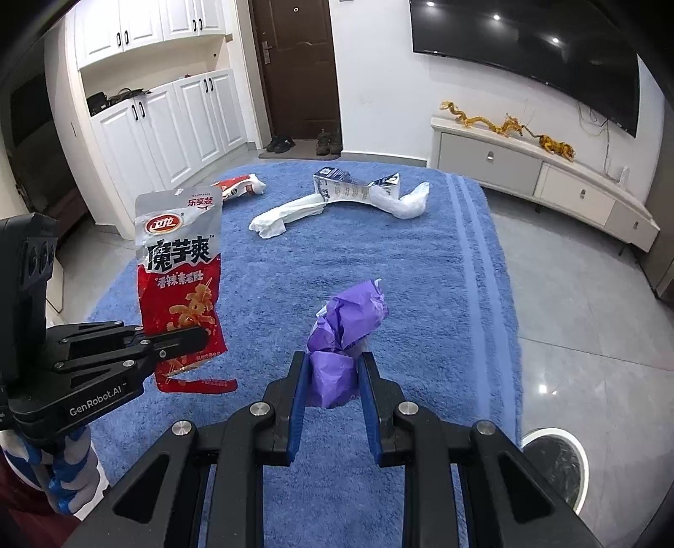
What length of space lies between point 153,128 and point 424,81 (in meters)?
1.715

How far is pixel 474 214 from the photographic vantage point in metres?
0.348

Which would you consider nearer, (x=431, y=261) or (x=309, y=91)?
(x=431, y=261)

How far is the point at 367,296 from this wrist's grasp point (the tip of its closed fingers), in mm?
39

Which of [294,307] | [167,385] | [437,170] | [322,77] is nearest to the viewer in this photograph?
[167,385]

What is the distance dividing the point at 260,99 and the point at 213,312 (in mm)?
2504

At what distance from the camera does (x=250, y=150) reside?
2.143m

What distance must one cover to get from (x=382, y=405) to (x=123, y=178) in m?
1.833

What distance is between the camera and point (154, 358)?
0.123m

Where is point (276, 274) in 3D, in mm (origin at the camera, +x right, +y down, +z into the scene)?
(-65, -22, 301)

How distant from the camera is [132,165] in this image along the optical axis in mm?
1133

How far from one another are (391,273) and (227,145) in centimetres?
227.8

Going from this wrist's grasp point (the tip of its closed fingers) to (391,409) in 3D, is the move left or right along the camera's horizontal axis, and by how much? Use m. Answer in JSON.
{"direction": "right", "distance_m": 0.018}

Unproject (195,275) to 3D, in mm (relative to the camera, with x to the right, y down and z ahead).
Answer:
(-90, -12, 155)

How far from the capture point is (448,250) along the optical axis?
0.300 meters

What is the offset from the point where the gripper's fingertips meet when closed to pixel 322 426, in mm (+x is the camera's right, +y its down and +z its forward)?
(-9, 68, 55)

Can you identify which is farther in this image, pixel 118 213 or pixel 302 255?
pixel 118 213

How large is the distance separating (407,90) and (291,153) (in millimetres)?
1087

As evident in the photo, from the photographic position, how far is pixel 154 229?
5.16 inches

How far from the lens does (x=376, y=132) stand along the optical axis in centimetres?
139.2

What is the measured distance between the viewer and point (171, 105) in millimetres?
1201

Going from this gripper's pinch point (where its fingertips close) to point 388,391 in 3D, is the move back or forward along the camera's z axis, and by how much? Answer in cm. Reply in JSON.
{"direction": "back", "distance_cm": 4.1}

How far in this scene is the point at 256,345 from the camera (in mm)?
239

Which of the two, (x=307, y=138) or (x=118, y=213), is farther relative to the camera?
(x=307, y=138)

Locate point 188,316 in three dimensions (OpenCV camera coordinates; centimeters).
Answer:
(-9.7, 1.6, 15.6)

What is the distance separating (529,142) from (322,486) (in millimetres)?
1675

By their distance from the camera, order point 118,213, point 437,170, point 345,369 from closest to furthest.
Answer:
point 345,369 < point 437,170 < point 118,213
